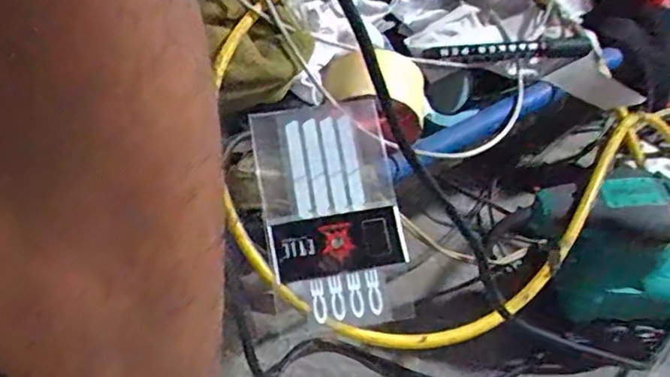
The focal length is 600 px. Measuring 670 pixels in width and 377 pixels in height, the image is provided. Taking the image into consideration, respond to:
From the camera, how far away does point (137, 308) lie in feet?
0.75

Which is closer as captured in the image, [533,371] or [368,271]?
[368,271]

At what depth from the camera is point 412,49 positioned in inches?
20.73

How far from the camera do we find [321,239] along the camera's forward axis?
0.40 m

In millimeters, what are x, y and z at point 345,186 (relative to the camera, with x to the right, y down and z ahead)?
(7, -1, 405)

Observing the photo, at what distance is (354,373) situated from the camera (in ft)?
1.69

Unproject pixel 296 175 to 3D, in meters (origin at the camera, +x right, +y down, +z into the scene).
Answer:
(-0.027, -0.009, 0.412)

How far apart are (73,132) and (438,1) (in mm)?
423

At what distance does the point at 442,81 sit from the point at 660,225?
20.6 centimetres

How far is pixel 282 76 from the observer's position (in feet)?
1.46

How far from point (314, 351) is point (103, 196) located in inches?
14.52

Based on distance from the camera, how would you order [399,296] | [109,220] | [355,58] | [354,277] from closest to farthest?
1. [109,220]
2. [354,277]
3. [355,58]
4. [399,296]

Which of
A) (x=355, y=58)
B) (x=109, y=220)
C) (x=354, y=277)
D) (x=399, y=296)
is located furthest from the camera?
(x=399, y=296)

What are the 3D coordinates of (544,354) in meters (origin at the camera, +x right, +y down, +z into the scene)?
(0.174, 0.138, 0.498)

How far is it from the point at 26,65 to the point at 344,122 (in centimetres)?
27.2

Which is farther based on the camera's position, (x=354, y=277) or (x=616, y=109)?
(x=616, y=109)

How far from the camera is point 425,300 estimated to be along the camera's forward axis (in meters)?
0.57

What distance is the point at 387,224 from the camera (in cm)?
40.4

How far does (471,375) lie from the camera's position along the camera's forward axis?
50.1cm

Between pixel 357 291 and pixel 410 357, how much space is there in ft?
0.52

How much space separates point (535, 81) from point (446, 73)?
0.281ft

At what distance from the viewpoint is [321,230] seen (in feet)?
1.32

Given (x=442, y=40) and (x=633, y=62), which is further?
(x=633, y=62)
